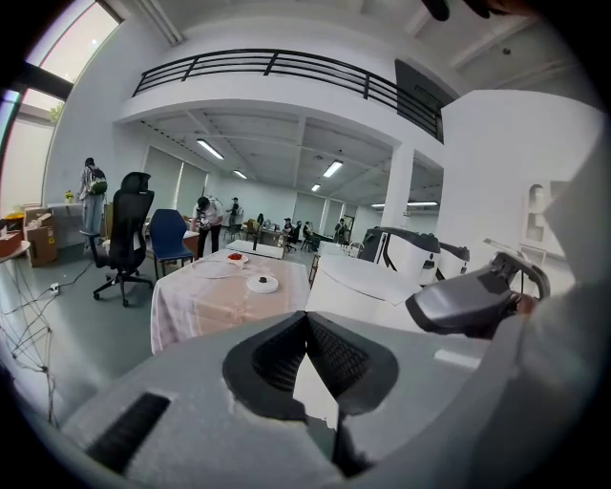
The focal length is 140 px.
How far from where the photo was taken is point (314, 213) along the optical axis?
17.637ft

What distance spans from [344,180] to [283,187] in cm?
225.4

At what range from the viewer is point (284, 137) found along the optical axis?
2.675 m

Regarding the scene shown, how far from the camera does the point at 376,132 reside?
1.584 m

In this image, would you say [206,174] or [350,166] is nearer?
[350,166]

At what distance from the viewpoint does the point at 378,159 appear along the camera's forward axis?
2745 mm

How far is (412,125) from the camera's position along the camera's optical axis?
61.36 inches

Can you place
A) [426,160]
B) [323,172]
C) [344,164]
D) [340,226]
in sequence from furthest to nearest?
[340,226], [323,172], [344,164], [426,160]

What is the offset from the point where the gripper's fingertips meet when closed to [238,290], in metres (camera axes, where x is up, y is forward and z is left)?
(-0.150, 0.439, 0.287)

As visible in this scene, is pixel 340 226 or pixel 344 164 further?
pixel 340 226

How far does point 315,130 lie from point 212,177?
4580 millimetres

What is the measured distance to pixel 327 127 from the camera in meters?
2.117

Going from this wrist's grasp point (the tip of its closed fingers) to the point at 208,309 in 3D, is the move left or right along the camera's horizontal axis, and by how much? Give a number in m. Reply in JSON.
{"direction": "left", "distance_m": 0.342}

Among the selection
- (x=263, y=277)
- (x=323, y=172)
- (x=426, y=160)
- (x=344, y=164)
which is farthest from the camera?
(x=323, y=172)

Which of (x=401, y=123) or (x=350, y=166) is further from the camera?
(x=350, y=166)

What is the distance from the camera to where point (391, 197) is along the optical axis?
5.969ft

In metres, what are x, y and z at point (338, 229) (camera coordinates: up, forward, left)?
(0.438, 5.081, -1.173)

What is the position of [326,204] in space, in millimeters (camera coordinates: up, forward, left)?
(1366, 5185, -783)

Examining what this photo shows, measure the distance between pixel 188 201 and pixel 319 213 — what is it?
489.2 cm

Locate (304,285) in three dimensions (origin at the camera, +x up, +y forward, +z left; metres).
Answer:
(-0.230, 0.747, 0.009)

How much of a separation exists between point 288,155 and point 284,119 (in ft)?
5.160

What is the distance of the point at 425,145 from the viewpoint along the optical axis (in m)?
1.628

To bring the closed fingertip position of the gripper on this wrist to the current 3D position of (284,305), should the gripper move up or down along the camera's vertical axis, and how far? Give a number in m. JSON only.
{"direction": "down", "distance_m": 0.196}

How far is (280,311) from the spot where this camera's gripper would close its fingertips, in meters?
0.442

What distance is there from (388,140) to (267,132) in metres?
2.319

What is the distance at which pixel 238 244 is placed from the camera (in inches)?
72.68

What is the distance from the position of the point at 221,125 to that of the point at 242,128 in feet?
1.518
